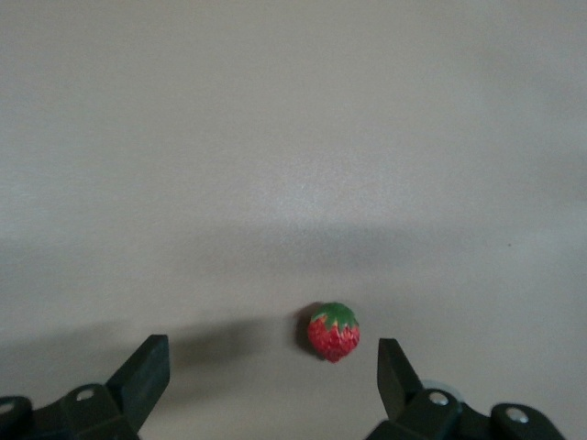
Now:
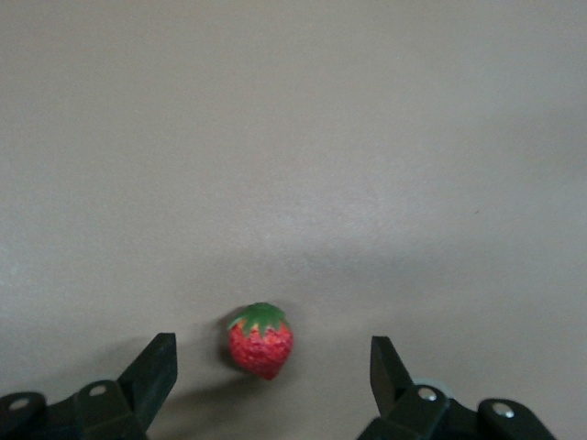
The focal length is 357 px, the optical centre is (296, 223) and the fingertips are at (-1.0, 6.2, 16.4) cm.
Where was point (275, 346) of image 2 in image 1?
[348, 340]
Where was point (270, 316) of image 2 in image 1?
[346, 316]
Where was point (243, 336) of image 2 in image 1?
[324, 329]
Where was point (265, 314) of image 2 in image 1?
[343, 314]
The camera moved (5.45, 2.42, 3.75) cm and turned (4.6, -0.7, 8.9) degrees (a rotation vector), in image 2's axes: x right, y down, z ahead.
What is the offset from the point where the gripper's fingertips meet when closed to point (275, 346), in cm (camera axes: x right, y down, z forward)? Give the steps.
Same point in image 1: (348, 340)
Lens distortion: small
Without the rotation = (348, 340) rotated by (-4.6, 0.7, -8.9) degrees = (374, 363)
Disparity in x = 374 − 275 = 99 px
Pixels from centre = 374 − 296 = 78 px
Depth = (focal length × move right − pixels from centre × move ahead) / disparity = (357 × 5.45 − 78 × 3.75) / 99 = (1945.65 − 292.5) / 99 = 1653.15 / 99 = 16.7 cm
Right of the camera = (x − centre x) × depth / focal length = (275 − 296) × 16.7 / 357 = -1.0 cm
Down from the camera = (y − centre y) × depth / focal length = (346 − 223) × 16.7 / 357 = 5.8 cm
Offset = (right, down, depth) − fingertips = (-1.0, 5.8, 16.7) − (-1.0, 6.2, 16.4) = (0.0, -0.4, 0.3) cm
Between the fingers? yes
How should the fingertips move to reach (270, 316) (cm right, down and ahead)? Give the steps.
Same point in image 1: (346, 316)
Lens distortion: small
Without the rotation = (346, 316) rotated by (-4.6, 0.7, -8.9) degrees = (368, 338)
Disparity in x = 368 − 270 = 98 px
Pixels from centre = 368 − 296 = 72 px
Depth = (focal length × move right − pixels from centre × move ahead) / disparity = (357 × 5.45 − 72 × 3.75) / 98 = (1945.65 − 270) / 98 = 1675.65 / 98 = 17.1 cm
Right of the camera = (x − centre x) × depth / focal length = (270 − 296) × 17.1 / 357 = -1.2 cm
Down from the camera = (y − centre y) × depth / focal length = (316 − 223) × 17.1 / 357 = 4.5 cm
Offset = (right, down, depth) − fingertips = (-1.2, 4.5, 17.1) − (-1.0, 6.2, 16.4) = (-0.2, -1.7, 0.7) cm
Between the fingers? maybe
